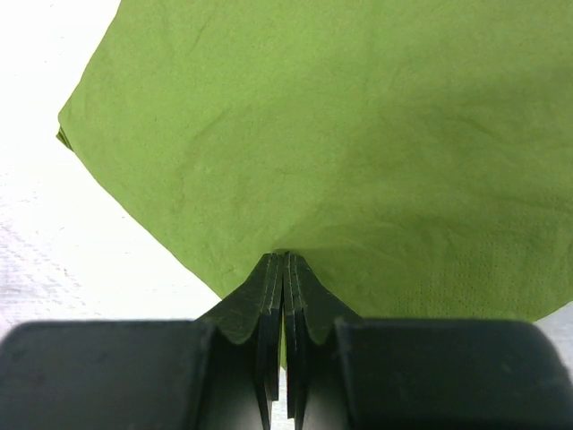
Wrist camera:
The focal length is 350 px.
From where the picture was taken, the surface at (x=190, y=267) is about 6.7 in away.
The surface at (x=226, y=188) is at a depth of 6.0 in.
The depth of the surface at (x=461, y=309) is 5.4 in.
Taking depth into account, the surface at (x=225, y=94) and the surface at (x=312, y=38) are 1.6 in apart.
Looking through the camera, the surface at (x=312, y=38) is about 5.1 in away.
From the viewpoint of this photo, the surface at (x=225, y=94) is 5.6 in away.
